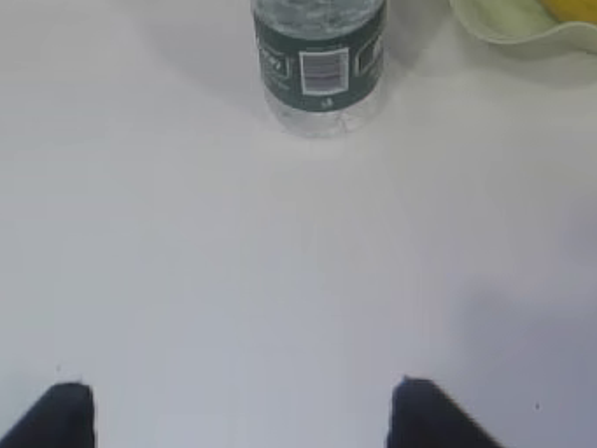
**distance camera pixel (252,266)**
39.3 centimetres

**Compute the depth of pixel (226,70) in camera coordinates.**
44.7 centimetres

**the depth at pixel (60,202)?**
41.7 centimetres

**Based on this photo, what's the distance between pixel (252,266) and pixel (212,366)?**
5.0 centimetres

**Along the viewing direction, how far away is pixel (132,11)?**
47.1 centimetres

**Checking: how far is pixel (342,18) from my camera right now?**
34.8 centimetres

